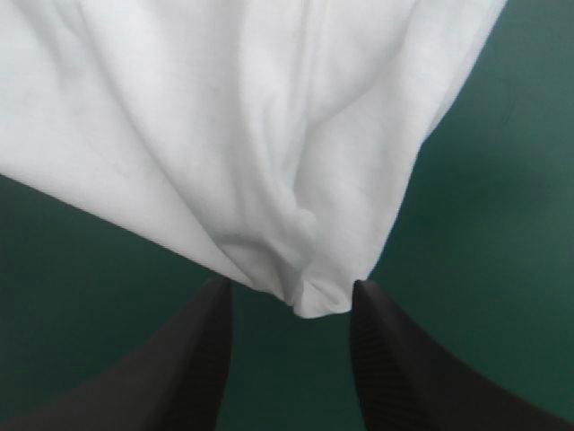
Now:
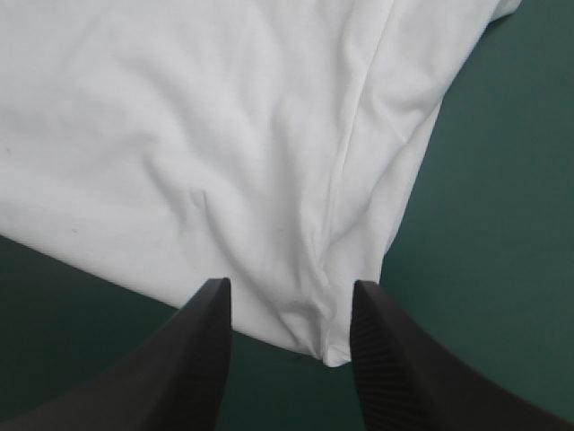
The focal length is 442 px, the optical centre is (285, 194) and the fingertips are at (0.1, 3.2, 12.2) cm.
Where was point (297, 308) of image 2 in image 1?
[244, 242]
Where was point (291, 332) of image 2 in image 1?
[241, 269]
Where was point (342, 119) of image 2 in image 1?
out of view
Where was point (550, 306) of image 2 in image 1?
out of view
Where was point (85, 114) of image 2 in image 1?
out of view
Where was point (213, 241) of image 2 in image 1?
[112, 102]
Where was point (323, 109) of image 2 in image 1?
out of view
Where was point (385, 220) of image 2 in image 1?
[434, 74]
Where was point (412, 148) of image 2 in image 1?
out of view
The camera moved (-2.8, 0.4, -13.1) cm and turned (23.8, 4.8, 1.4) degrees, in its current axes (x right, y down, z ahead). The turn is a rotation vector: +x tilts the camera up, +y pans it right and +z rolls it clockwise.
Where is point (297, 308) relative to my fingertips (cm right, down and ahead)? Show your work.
Same point in image 1: (244, 242)
Lens distortion: small
With the camera's turn undone = (244, 242) rotated by (-23.8, -4.8, -1.4) degrees = (201, 453)
Disparity in y = 453 − 308 = 145 px
Pixels from centre = 453 − 194 = 259 px
Depth = (focal length × move down − pixels from centre × move ahead) / disparity = (442 × 0.4 − 259 × (-13.1)) / 145 = (176.8 − (-3392.9)) / 145 = 3569.7 / 145 = 24.6 cm
Right of the camera = (x − centre x) × depth / focal length = (297 − 285) × 24.6 / 442 = 0.7 cm
Down from the camera = (y − centre y) × depth / focal length = (308 − 194) × 24.6 / 442 = 6.3 cm
Offset = (right, down, depth) − fingertips = (0.7, 6.3, 24.6) − (0.1, 3.2, 12.2) = (0.6, 3.1, 12.4) cm
Would the fingertips close on that exact spot? no
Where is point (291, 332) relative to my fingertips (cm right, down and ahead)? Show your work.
Same point in image 1: (241, 269)
Lens distortion: small
With the camera's turn undone = (241, 269) rotated by (-23.8, -4.8, -1.4) degrees = (196, 490)
Disparity in y = 490 − 332 = 158 px
Pixels from centre = 490 − 194 = 296 px
Depth = (focal length × move down − pixels from centre × move ahead) / disparity = (442 × 0.4 − 296 × (-13.1)) / 158 = (176.8 − (-3877.6)) / 158 = 4054.4 / 158 = 25.7 cm
Right of the camera = (x − centre x) × depth / focal length = (291 − 285) × 25.7 / 442 = 0.3 cm
Down from the camera = (y − centre y) × depth / focal length = (332 − 194) × 25.7 / 442 = 8.0 cm
Offset = (right, down, depth) − fingertips = (0.3, 8.0, 25.7) − (0.1, 3.2, 12.2) = (0.2, 4.8, 13.5) cm
Would the fingertips close on that exact spot? no
